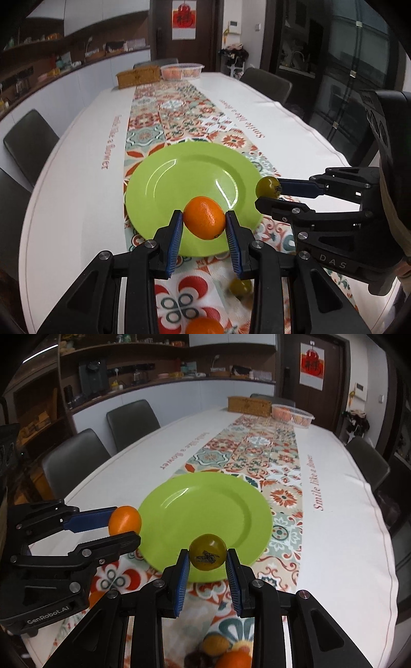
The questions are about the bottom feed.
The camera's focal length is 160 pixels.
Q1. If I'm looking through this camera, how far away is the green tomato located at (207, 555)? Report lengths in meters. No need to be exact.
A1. Its depth is about 0.11 m.

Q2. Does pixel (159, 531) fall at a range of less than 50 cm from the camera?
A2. Yes

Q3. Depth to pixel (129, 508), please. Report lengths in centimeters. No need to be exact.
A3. That's 13 cm.

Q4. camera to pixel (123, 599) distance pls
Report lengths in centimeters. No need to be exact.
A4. 6 cm or so.

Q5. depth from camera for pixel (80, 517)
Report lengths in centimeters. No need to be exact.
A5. 11 cm.

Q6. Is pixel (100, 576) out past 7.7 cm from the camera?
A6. Yes

